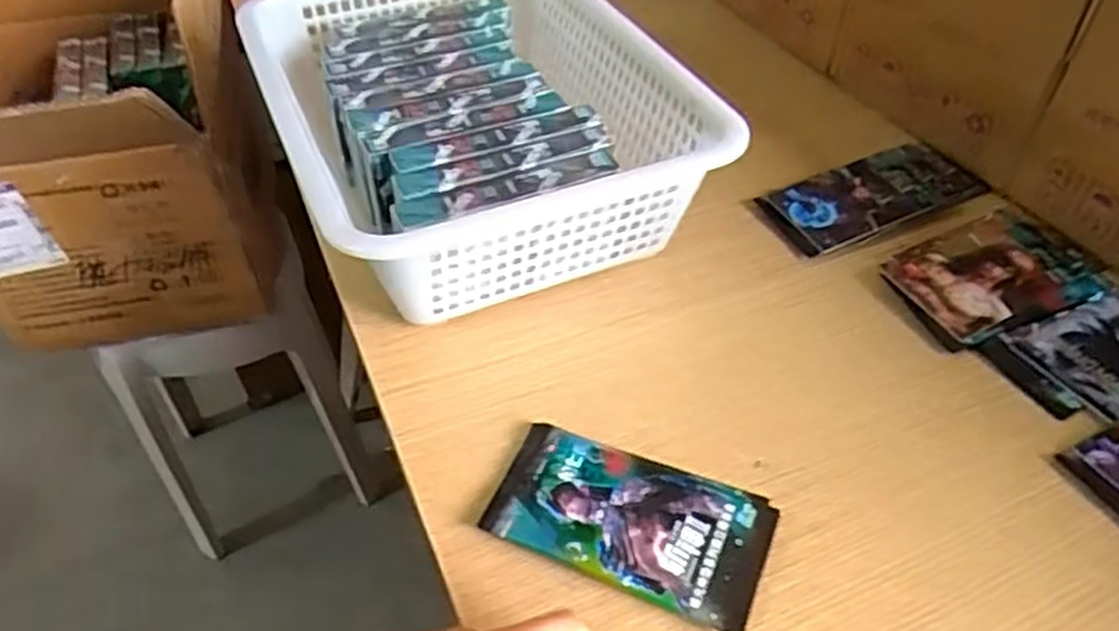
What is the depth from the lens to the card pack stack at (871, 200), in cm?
59.5
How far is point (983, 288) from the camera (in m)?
0.53
